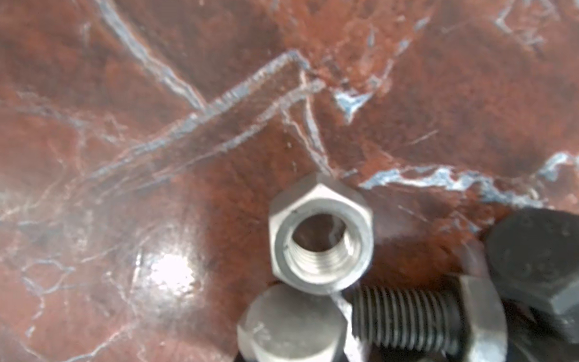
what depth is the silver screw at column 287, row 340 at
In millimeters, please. 76 mm
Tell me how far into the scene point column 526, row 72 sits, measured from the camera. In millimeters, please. 75 mm
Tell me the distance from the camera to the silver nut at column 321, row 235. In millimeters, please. 86 mm
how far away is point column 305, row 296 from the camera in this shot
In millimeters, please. 83 mm
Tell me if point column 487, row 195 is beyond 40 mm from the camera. Yes
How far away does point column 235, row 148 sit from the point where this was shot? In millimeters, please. 79 mm
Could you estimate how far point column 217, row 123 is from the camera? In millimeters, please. 77 mm
